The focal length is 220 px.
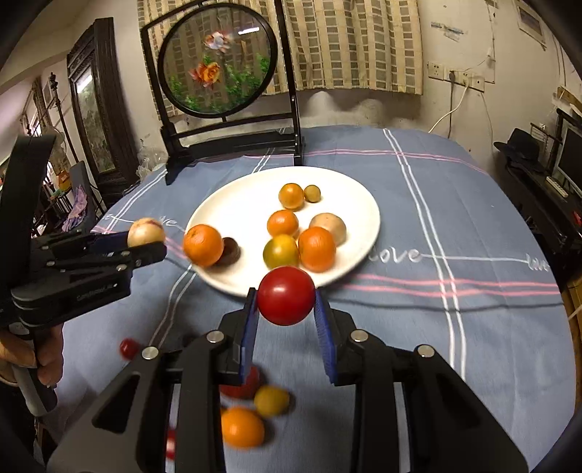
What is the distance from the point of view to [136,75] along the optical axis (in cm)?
93.3

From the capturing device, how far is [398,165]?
38.1 cm

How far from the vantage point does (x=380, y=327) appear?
7.21 inches

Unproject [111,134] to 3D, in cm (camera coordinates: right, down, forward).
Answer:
(-119.6, -69.7, 104.3)

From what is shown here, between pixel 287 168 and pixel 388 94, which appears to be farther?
pixel 388 94

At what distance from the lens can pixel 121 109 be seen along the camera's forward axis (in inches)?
41.05

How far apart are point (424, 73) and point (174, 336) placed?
125.5 cm

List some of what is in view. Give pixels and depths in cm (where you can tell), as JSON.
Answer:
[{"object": "green-yellow citrus", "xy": [280, 250], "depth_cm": 22.8}, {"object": "framed goldfish screen", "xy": [218, 61], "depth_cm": 36.5}, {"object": "blue tablecloth", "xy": [490, 327]}, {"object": "red tomato", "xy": [286, 295], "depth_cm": 10.6}, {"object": "pale tan fruit", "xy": [329, 223], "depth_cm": 25.3}, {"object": "white plate", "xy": [349, 189], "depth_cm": 31.8}]

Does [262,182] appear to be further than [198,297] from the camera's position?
Yes

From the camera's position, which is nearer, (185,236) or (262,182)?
(185,236)

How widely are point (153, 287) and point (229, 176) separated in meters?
0.288

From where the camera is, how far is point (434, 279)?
0.203 meters

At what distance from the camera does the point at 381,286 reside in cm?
21.6

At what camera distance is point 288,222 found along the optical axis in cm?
26.4

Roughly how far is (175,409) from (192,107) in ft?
1.895

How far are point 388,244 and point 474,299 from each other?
0.128m

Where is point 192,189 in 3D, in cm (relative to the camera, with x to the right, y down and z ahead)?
(-20.2, -10.2, 43.7)

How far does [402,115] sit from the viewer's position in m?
0.869
